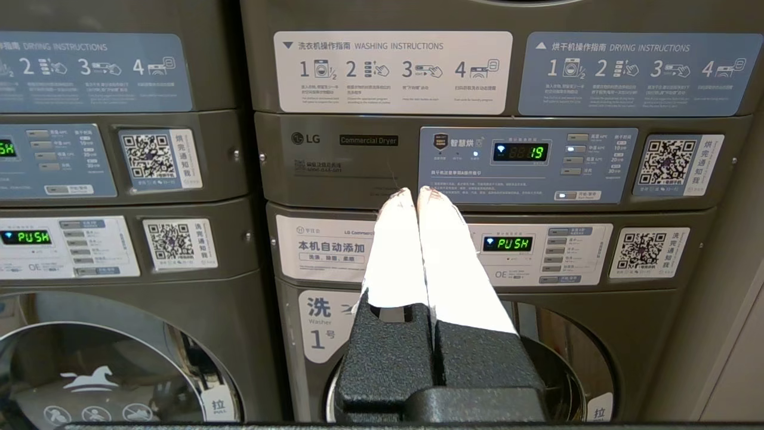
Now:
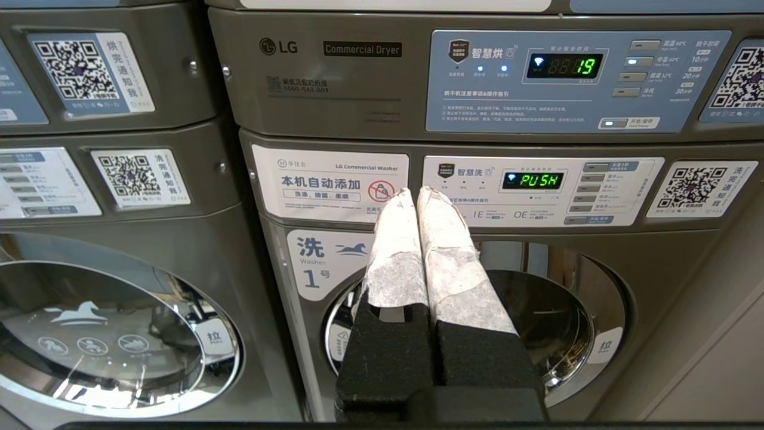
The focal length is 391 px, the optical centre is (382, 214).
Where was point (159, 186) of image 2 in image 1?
[193, 250]
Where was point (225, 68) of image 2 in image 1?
[262, 155]
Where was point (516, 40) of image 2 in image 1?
[482, 134]
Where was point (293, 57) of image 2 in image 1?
[316, 145]
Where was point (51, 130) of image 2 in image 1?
[116, 202]
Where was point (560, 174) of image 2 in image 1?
[529, 238]
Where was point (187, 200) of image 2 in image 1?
[215, 264]
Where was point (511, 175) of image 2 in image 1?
[489, 239]
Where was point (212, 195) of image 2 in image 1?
[237, 260]
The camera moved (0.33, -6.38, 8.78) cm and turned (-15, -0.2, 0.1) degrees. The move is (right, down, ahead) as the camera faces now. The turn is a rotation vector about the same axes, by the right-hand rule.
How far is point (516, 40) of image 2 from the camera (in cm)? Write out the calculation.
Match in image 1: (482, 134)
Lens distortion: small
Without the rotation = (482, 134) rotated by (15, 0.2, -0.1) degrees = (493, 18)
Disparity in x = 493 − 516 = -23 px
Pixels from centre = 493 − 382 = 111 px
Depth = (focal length × move right − pixels from centre × move ahead) ÷ disparity = (391 × 0.33 − 111 × 8.78) ÷ (-23) = (129.03 − 974.58) ÷ (-23) = -845.55 ÷ (-23) = 36.8 cm
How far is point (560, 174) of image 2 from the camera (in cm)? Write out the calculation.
Match in image 1: (529, 238)
Lens distortion: small
Without the rotation = (529, 238) rotated by (15, 0.2, -0.1) degrees = (533, 134)
Disparity in y = 134 − 174 = -40 px
Pixels from centre = 134 − 214 = -80 px
Depth = (focal length × move down − pixels from centre × move ahead) ÷ disparity = (391 × (-6.38) − (-80) × 8.78) ÷ (-40) = (-2494.58 − (-702.4)) ÷ (-40) = -1792.18 ÷ (-40) = 44.8 cm
